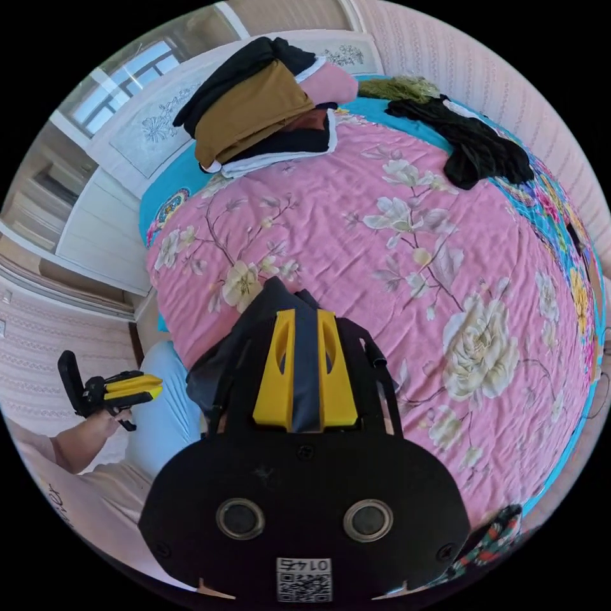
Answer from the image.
**Question:** From where this photo was taken, how far away is the spot at column 250, row 409 in centimeters? Just the number.
**Answer:** 6.1

**Question:** Camera distance of the spot at column 158, row 223 in centimeters? Just the number.
**Answer:** 42.1

**Question:** Is the spot at column 459, row 240 nearer the camera than the spot at column 281, row 400, or is it the reverse?
**Answer:** spot at column 281, row 400

**Question:** Depth reading at the spot at column 453, row 412 in centimeters? Just the number.
**Answer:** 17.6

**Question:** Could you estimate how far the spot at column 422, row 352 is from the camera in centimeters? Just the number.
**Answer:** 21.2

**Question:** How far does the spot at column 184, row 280 lie from the point of view of this shot in centimeters? Just the number.
**Answer:** 31.4

